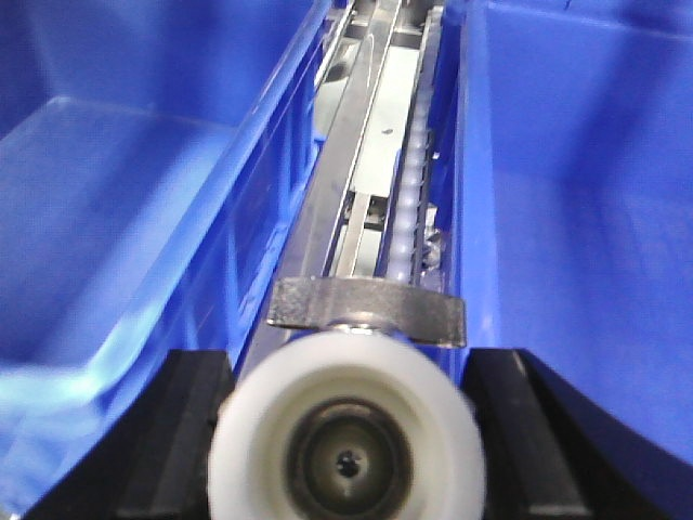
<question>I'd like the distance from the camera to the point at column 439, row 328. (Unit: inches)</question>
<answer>approximately 4 in</answer>
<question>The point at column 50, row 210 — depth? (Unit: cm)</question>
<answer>approximately 51 cm</answer>
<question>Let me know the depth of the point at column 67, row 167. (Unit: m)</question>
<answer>approximately 0.55 m</answer>
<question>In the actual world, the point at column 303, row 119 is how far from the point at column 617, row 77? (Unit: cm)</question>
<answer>approximately 28 cm</answer>
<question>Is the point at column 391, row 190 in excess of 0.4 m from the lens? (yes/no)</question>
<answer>yes</answer>
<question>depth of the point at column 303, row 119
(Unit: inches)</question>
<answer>approximately 20 in</answer>
